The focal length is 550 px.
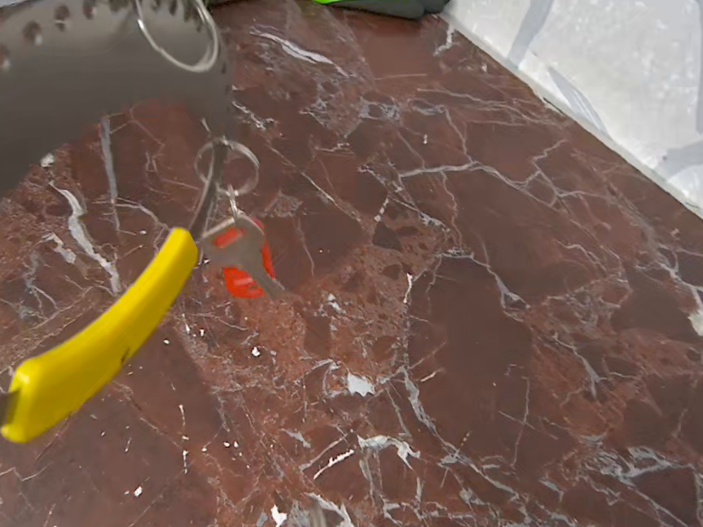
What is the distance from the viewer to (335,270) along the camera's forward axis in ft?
1.464

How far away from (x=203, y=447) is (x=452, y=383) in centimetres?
18.0

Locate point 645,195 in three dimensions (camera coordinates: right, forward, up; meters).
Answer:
(0.281, 0.544, 0.060)

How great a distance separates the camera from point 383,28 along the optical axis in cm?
64.5

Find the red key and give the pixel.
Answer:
(241, 263)

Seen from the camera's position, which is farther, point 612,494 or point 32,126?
point 612,494

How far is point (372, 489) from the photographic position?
0.356 meters

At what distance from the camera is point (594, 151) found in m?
0.572

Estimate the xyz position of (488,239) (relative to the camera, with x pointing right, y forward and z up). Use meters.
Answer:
(0.118, 0.488, 0.020)

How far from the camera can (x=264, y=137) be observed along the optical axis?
519 mm

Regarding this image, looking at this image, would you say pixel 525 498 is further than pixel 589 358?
No

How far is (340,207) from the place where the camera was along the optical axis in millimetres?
484

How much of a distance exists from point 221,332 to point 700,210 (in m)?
0.480

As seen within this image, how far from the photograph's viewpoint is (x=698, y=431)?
1.356 feet

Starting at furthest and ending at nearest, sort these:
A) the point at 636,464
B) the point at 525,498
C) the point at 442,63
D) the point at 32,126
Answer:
the point at 442,63 → the point at 636,464 → the point at 525,498 → the point at 32,126

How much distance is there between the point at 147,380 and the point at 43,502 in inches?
3.53

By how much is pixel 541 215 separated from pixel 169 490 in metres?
0.376

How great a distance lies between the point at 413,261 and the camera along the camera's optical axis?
46.3 cm
